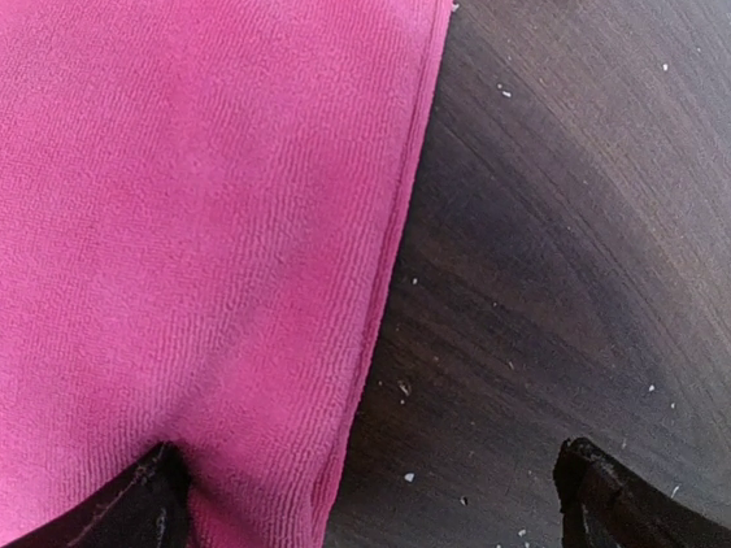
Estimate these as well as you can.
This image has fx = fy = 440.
<question>If the camera pans steadily, which direction, right or left, makes the pink towel at 187,112 drop out of view soonest?</question>
<answer>Right.</answer>
<question>Scanning the photo from its left edge to its right, does the centre come after or before the pink towel at 187,112?</question>
<answer>After.</answer>
